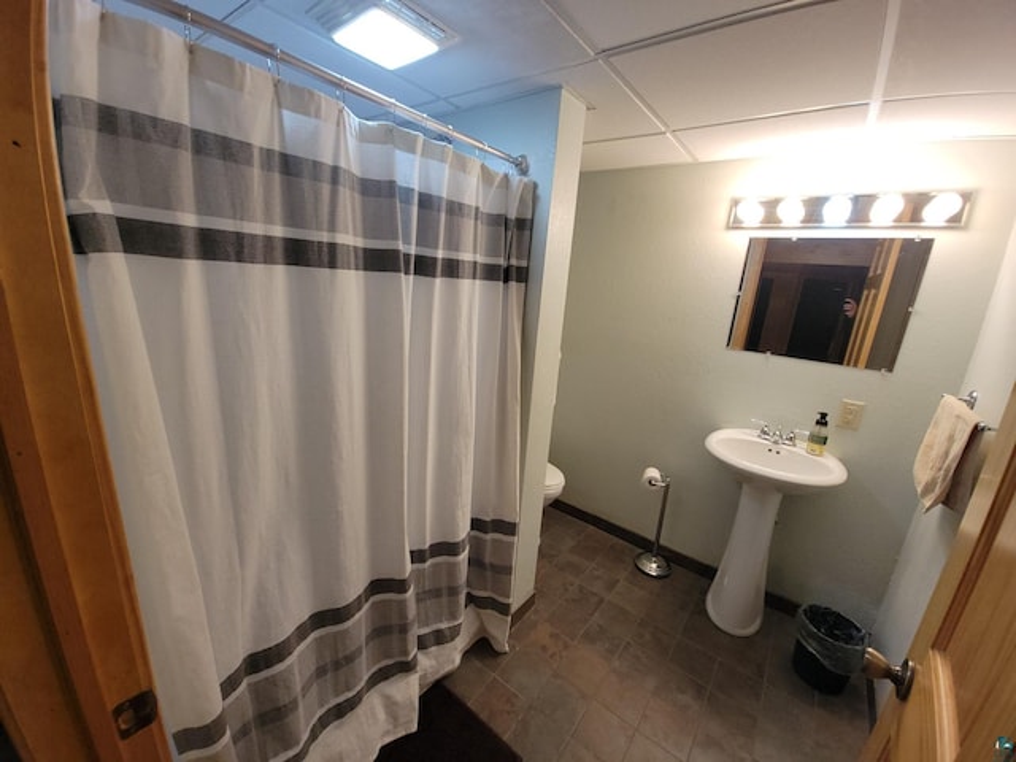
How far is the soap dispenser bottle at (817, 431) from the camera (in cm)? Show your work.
Edges: (822, 411), (814, 455)
True size ≈ 19.6 cm
Apparent size = √((822 - 814)² + (455 - 411)²) = 45 px
Focal length ≈ 390 px
Distance = focal length · true size / apparent size = 390 · 19.6 / 45 = 169.9 cm
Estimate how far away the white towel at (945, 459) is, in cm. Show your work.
Edges: (968, 403), (922, 509)
True size ≈ 35.1 cm
Apparent size = √((968 - 922)² + (509 - 403)²) = 116 px
Distance = focal length · true size / apparent size = 390 · 35.1 / 116 = 118.0 cm
